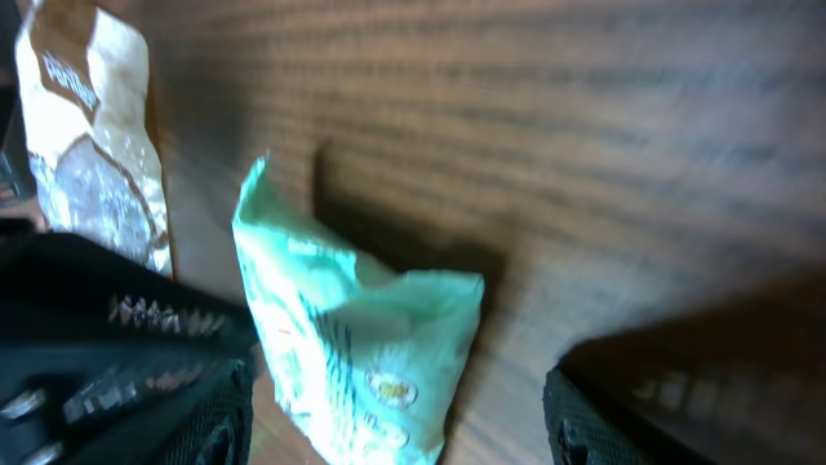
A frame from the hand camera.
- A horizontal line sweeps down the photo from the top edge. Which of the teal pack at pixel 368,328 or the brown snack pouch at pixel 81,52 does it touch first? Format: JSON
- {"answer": "the brown snack pouch"}
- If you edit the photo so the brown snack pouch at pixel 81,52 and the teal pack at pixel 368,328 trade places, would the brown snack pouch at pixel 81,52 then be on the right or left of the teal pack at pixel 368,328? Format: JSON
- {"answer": "right"}
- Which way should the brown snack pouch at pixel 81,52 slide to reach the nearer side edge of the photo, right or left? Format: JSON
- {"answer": "left"}
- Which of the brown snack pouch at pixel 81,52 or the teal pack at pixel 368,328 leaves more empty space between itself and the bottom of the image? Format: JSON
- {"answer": "the brown snack pouch"}
